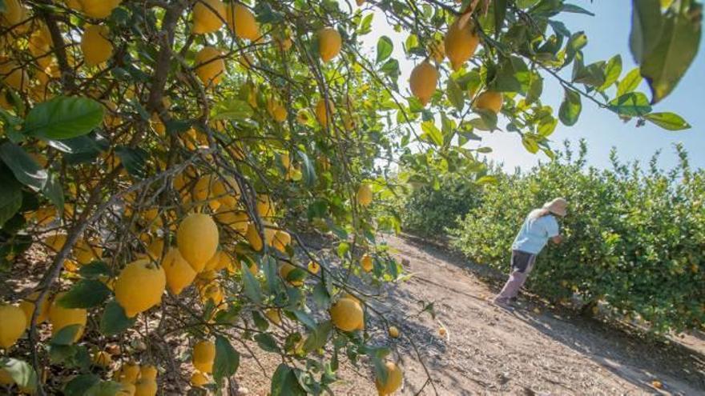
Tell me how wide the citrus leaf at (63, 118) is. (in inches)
Roughly 2.3 in.
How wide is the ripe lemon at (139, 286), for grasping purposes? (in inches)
Roughly 2.9 in.
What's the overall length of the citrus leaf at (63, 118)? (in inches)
Roughly 4.2 in.
